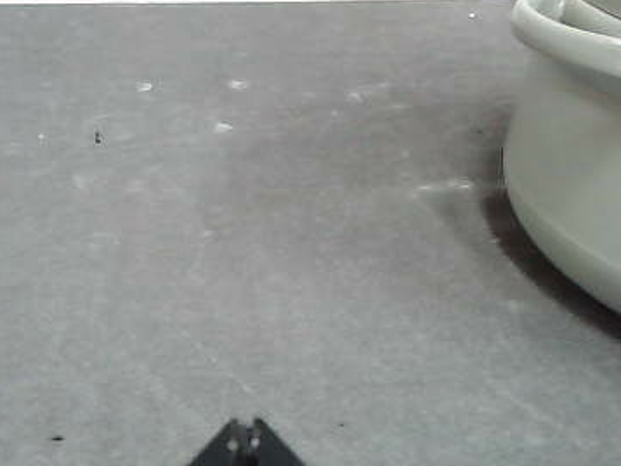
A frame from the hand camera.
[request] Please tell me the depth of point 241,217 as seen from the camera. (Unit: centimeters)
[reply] Its depth is about 40.3 centimeters.
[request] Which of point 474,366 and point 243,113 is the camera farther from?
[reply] Point 243,113 lies farther out.
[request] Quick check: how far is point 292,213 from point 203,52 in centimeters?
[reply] It comes to 25.0 centimeters.
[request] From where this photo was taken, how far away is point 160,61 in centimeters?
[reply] Roughly 58.8 centimeters from the viewpoint.
